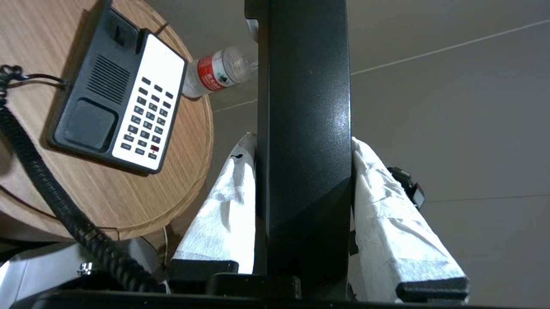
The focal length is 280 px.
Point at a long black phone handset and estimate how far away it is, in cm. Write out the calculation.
Position in the image: (305, 129)
Edge pixels: (257, 151), (350, 145)
Size in pixels = sqrt((350 - 257)**2 + (151 - 145)**2) = 93 px
Actual size ~ 3.1 cm
Depth = focal length * actual size / size in pixels = 280 * 3.1 / 93 = 9.3 cm
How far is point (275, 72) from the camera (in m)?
0.094
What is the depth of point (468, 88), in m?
0.877
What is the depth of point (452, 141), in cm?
88.6
